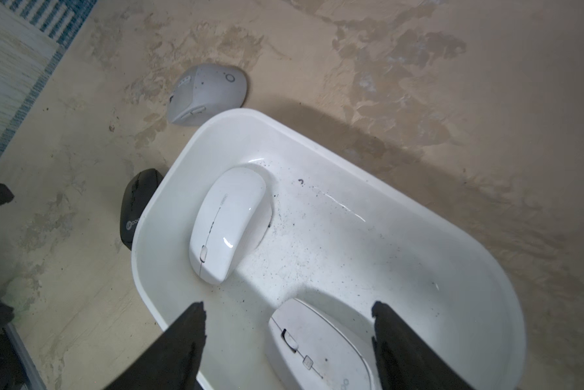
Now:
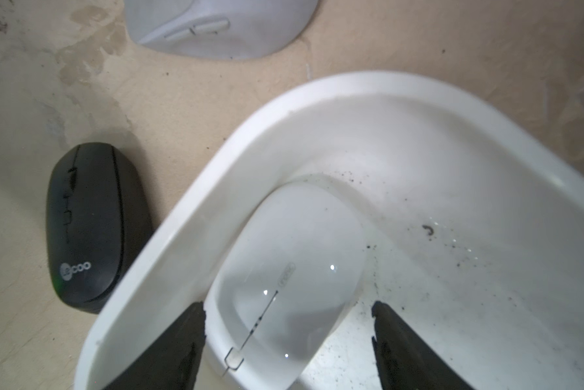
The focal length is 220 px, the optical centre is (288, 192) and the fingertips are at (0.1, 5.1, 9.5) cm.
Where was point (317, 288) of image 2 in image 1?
[237, 203]
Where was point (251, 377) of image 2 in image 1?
[211, 263]
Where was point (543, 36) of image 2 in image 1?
[338, 90]
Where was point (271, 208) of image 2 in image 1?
[223, 178]
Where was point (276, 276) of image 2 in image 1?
[219, 200]
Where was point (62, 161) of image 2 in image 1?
[131, 180]
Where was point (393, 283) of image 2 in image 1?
[287, 211]
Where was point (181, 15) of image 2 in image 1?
[186, 108]
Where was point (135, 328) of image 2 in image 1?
[155, 234]
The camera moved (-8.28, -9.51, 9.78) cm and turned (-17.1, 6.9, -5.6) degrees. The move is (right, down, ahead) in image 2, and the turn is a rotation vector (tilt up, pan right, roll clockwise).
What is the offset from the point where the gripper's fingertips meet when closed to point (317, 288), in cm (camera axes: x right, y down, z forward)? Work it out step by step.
Same point in image 1: (237, 203)
Lens distortion: small
Without the rotation = (237, 203) rotated by (17.1, -6.9, 5.6) degrees = (208, 128)
Shift in y = 128 − 288 = -160 px
Pixels from centre = 128 − 192 = -64 px
Depth = (focal length × move down − pixels from centre × move ahead) / shift = (220 × (-9.51) − (-64) × 9.78) / (-160) = (-2092.2 − (-625.92)) / (-160) = -1466.28 / (-160) = 9.2 cm
Right of the camera ≈ 1.2 cm
Down from the camera ≈ 3.7 cm
From the fingertips = (right, down, depth) − fingertips = (1.2, 3.7, 9.2) − (0.1, 5.1, 9.5) = (1.1, -1.4, -0.3) cm
If I closed now, would that point be between the fingertips? maybe
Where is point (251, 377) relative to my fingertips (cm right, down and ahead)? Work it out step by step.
Same point in image 1: (211, 263)
Lens distortion: small
Without the rotation = (211, 263) rotated by (17.1, -6.9, 5.6) degrees = (180, 188)
Shift in y = 188 − 377 = -189 px
Pixels from centre = 188 − 192 = -4 px
Depth = (focal length × move down − pixels from centre × move ahead) / shift = (220 × (-9.51) − (-4) × 9.78) / (-189) = (-2092.2 − (-39.12)) / (-189) = -2053.08 / (-189) = 10.9 cm
Right of the camera ≈ -1.8 cm
Down from the camera ≈ 8.6 cm
From the fingertips = (right, down, depth) − fingertips = (-1.8, 8.6, 10.9) − (0.1, 5.1, 9.5) = (-1.9, 3.5, 1.4) cm
If I closed now, would that point be between the fingertips? no
